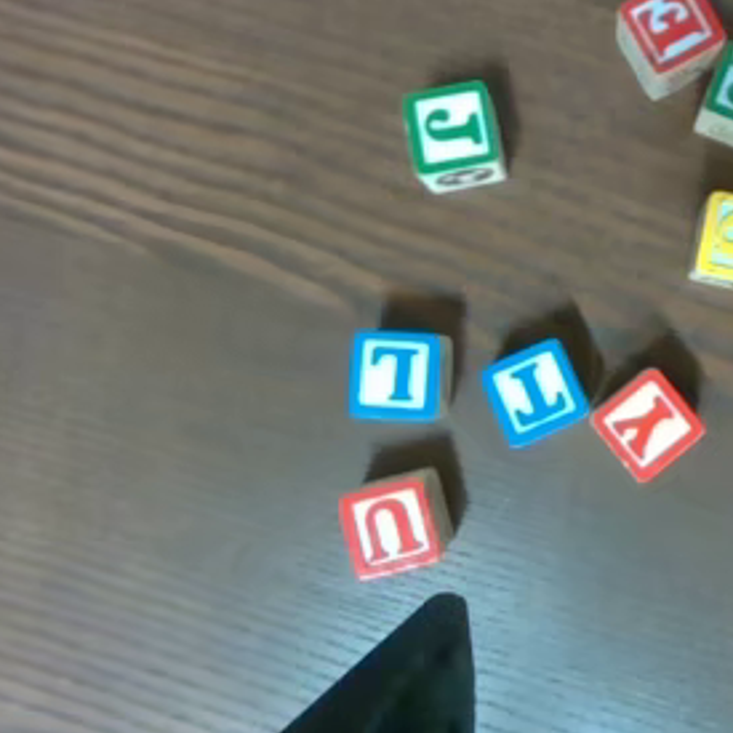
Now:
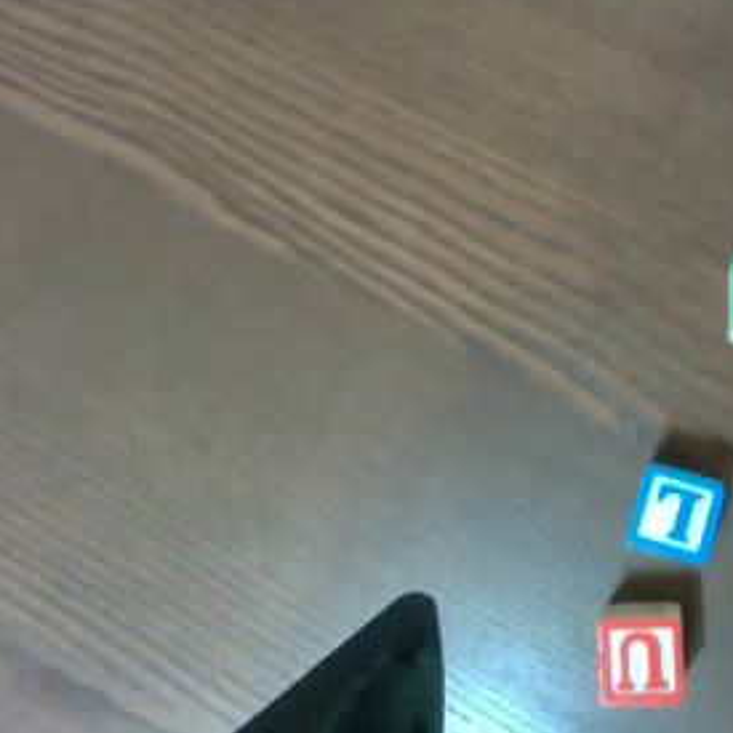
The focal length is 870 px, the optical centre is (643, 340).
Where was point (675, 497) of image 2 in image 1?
[390, 357]
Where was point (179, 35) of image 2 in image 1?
out of view
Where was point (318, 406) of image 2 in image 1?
[8, 351]
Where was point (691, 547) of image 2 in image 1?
[416, 404]
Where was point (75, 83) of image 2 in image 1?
out of view
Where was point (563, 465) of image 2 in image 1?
[286, 355]
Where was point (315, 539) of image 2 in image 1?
[40, 489]
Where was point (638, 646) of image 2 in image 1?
[383, 514]
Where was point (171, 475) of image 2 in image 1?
out of view
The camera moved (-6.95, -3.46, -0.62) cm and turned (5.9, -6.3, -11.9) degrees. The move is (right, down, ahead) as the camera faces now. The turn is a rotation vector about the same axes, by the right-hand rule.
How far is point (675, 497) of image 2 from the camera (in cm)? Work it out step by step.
In image 1: (390, 357)
Lens distortion: small
Without the rotation = (390, 357) rotated by (-5.9, 6.3, 11.9) degrees = (482, 403)
Parallax in x = 482 - 675 = -193 px
Pixels from centre = 482 - 643 = -161 px
Depth = (focal length * move right - pixels from centre * move ahead) / parallax = (870 * (-6.95) - (-161) * (-0.62)) / (-193) = (-6046.5 - 99.82) / (-193) = -6146.32 / (-193) = 31.8 cm
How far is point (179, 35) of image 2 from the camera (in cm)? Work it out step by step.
In image 1: out of view, so can't triangulate
Estimated depth: about 38.0 cm
